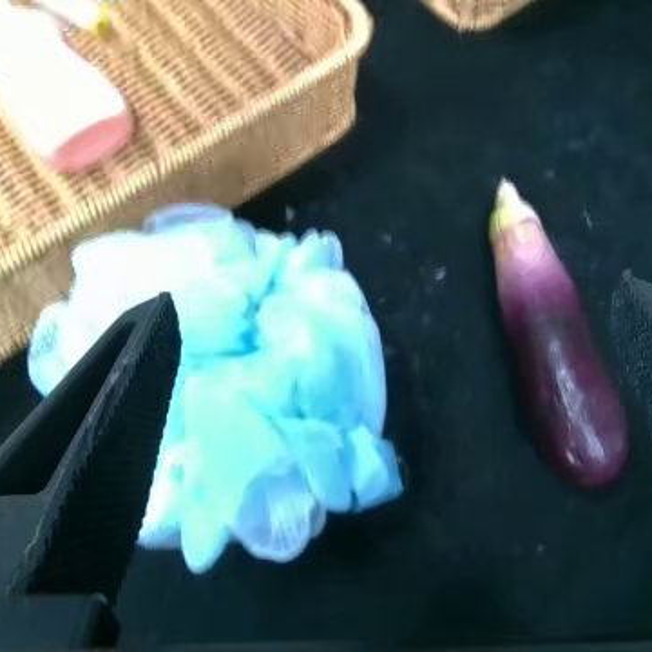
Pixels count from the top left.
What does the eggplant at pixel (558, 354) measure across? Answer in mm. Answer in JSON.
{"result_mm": 39}

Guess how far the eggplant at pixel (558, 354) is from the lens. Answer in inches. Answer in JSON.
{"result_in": 11.0}

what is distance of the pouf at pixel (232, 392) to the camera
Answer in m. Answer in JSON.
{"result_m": 0.190}

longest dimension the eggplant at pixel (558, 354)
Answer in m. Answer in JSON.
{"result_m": 0.172}

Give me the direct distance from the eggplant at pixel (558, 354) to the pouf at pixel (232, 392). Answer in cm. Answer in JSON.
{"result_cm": 16.4}

